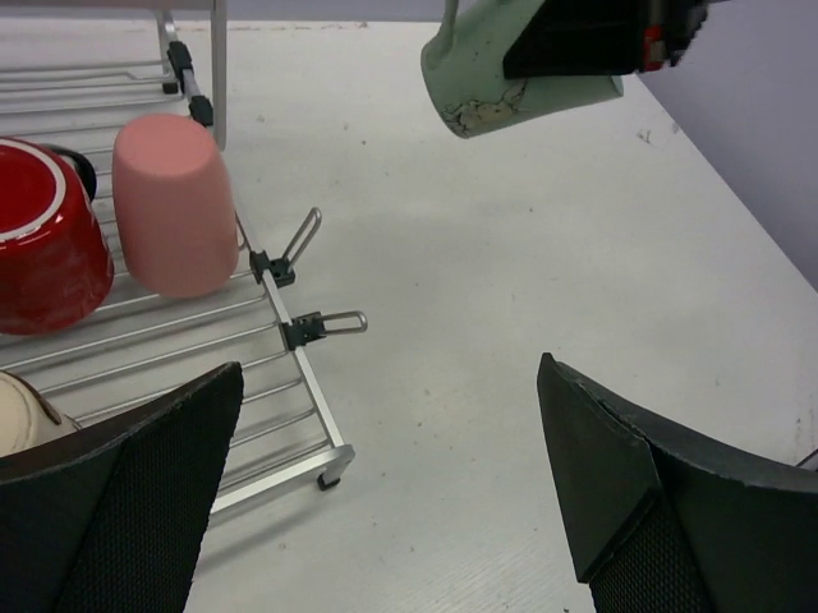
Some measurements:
Q: If we cropped this photo down to only its right half, would the part of the dish rack at (143, 344) still be in it?
A: No
Q: If this photo were rotated 90 degrees clockwise, would the red mug end up nearer the bottom or top?
A: Top
